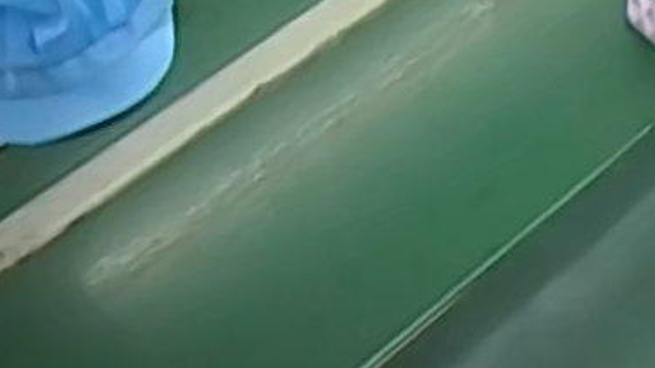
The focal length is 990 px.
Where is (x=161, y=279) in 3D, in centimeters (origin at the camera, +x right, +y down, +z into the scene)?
(-12.6, 7.5, 79.9)

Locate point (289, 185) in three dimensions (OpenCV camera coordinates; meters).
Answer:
(-0.029, 0.002, 0.827)

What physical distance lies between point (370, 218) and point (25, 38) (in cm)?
33.8

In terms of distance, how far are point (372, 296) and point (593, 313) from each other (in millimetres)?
193

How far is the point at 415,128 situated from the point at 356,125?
0.05 m

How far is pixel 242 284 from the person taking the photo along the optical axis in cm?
79.7

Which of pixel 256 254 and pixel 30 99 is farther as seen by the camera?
pixel 30 99

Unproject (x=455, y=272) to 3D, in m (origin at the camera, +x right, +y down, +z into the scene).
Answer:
(0.103, 0.071, 0.786)

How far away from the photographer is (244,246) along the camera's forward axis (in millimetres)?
807

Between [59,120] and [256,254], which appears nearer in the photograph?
[256,254]

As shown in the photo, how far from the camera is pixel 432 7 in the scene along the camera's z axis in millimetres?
886

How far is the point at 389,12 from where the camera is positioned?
89.5 centimetres

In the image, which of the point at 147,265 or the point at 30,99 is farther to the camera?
the point at 30,99

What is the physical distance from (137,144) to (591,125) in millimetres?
393

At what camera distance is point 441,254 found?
2.603 feet

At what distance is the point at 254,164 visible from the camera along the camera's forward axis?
842 mm

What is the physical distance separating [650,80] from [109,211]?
0.46 meters

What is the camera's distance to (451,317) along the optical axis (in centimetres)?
67.9

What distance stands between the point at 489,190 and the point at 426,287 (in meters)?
0.10

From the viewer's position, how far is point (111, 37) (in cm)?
92.0

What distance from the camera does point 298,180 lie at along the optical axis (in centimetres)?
82.7
